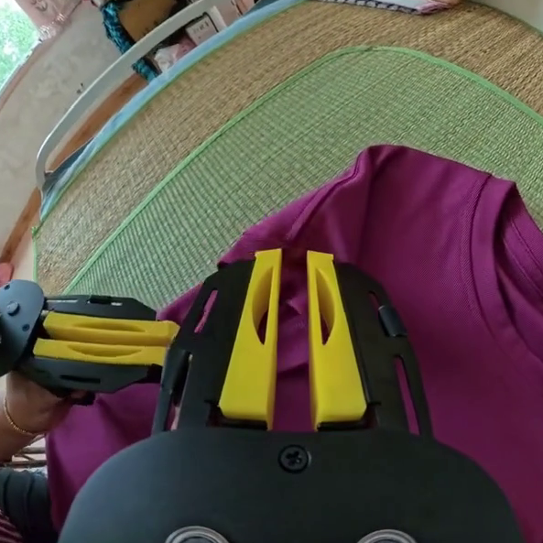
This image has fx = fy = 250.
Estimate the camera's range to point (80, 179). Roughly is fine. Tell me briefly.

Around 44 centimetres.

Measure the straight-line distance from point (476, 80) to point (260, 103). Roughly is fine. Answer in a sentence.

It comes to 28 centimetres.

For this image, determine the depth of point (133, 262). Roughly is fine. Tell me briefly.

Around 29 centimetres.

